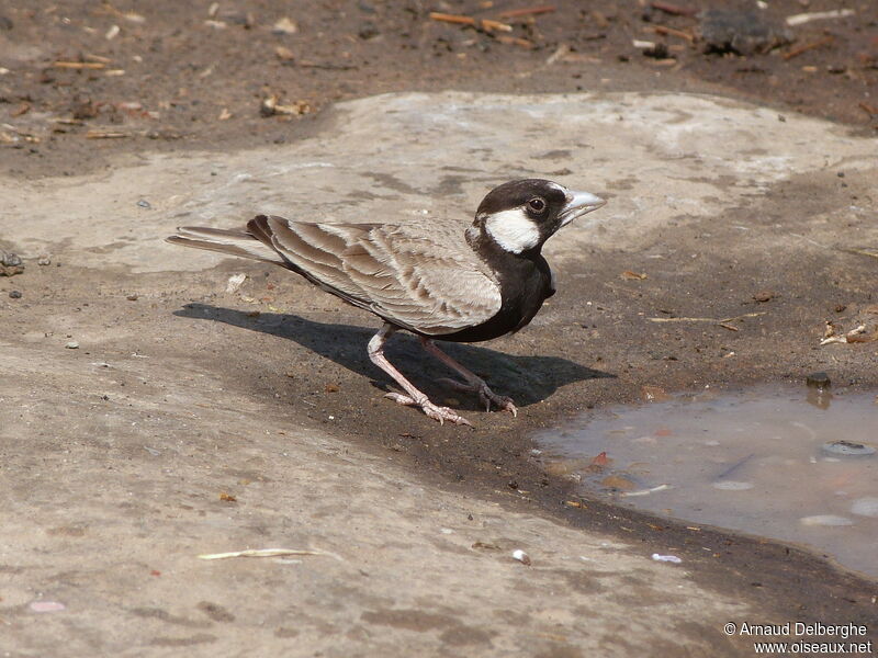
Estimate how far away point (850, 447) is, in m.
5.97
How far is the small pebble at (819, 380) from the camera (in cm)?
674.2
